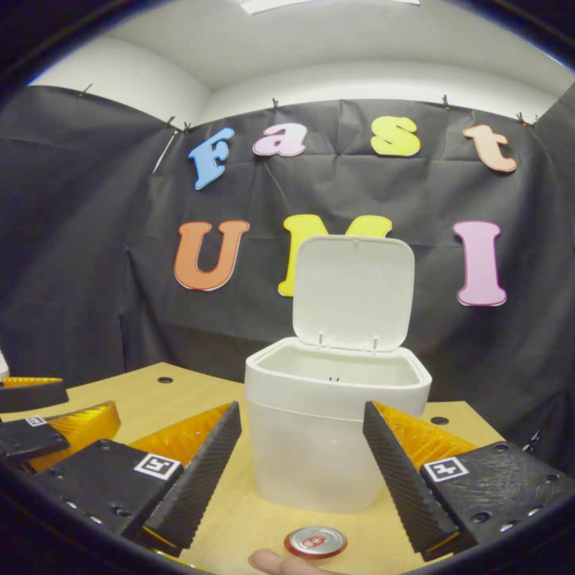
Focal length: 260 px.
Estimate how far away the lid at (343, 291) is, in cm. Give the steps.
Physical size: about 19.3 cm
Opposite edges: (294, 287), (411, 297)
Size in the image = sqrt((411 - 294)^2 + (297 - 287)^2) = 117 px
Depth = focal length * physical size / size in the image = 260 * 19.3 / 117 = 42.9 cm
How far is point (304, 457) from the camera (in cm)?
24.5
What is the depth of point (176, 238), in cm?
94.0
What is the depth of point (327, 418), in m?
0.231
